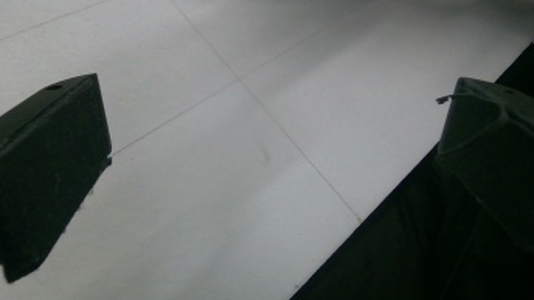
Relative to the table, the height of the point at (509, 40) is 0.000 meters.
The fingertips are 0.082 meters off the table.
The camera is 0.173 meters above the table.
